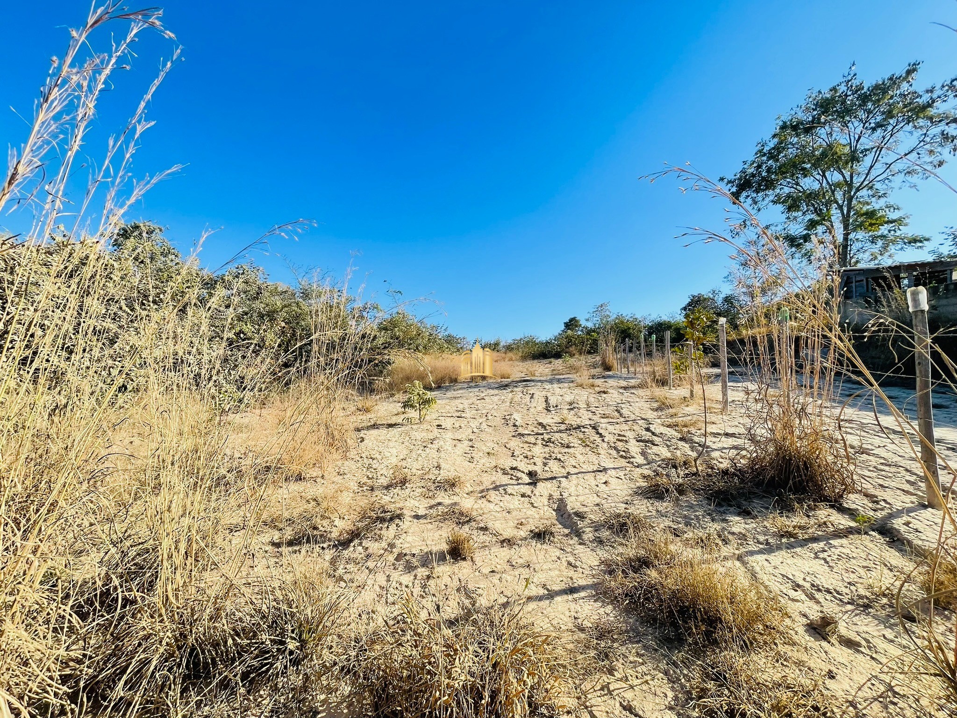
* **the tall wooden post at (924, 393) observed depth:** 2.57 m
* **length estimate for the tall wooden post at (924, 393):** 1.37 m
